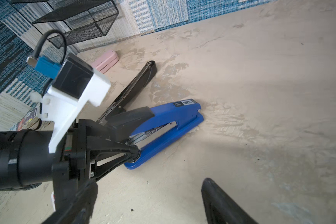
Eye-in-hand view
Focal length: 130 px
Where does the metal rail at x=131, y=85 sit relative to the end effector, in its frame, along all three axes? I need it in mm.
Left by 40 mm / up by 1 mm / forward by 254 mm.
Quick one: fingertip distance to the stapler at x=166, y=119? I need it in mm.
109 mm.
